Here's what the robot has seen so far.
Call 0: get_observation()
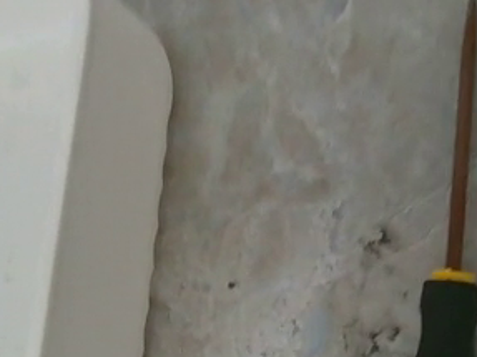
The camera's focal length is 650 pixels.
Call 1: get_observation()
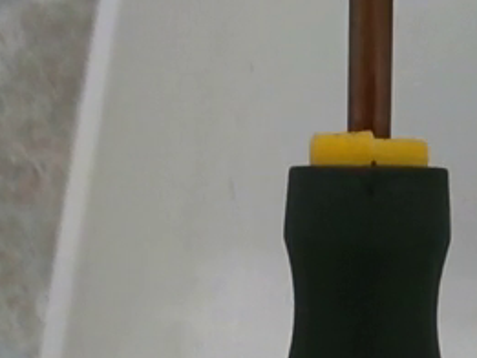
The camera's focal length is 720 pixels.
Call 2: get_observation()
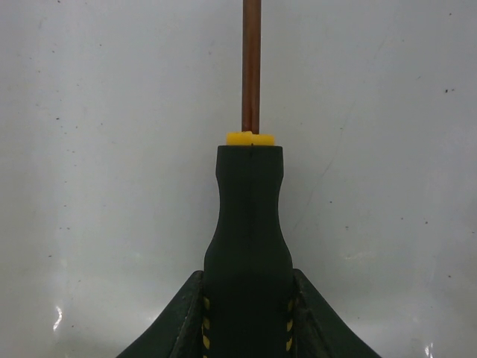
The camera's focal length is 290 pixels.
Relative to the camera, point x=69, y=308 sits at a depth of 11 cm.
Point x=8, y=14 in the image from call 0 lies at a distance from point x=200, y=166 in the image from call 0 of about 11 cm.
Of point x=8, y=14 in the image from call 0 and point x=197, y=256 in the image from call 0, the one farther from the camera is point x=8, y=14 in the image from call 0.
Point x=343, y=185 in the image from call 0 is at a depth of 23 cm.
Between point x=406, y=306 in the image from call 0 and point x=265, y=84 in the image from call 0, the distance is 10 cm.
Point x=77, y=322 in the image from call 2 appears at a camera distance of 11 cm.
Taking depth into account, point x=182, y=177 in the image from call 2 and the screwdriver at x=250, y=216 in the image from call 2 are 3 cm apart.
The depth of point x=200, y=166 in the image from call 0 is 26 cm.
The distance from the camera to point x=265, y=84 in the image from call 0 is 25 cm.
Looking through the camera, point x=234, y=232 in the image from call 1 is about 22 cm away.
